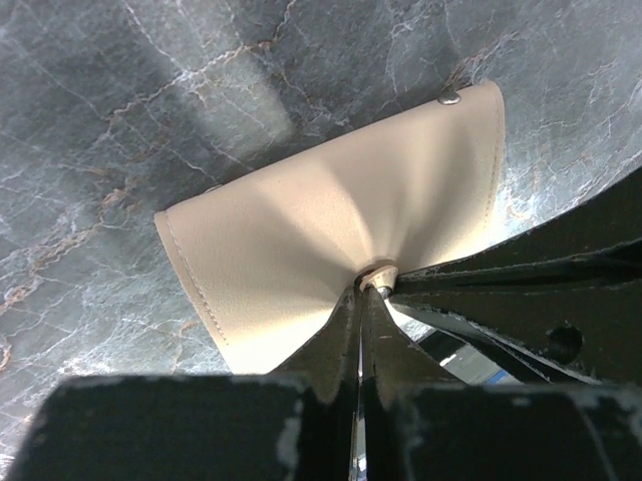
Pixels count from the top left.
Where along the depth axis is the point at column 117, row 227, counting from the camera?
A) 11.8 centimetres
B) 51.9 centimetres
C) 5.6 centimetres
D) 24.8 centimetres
A
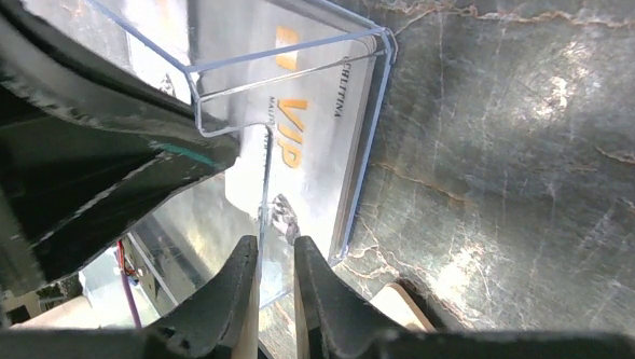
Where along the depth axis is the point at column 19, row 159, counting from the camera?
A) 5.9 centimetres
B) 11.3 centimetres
B
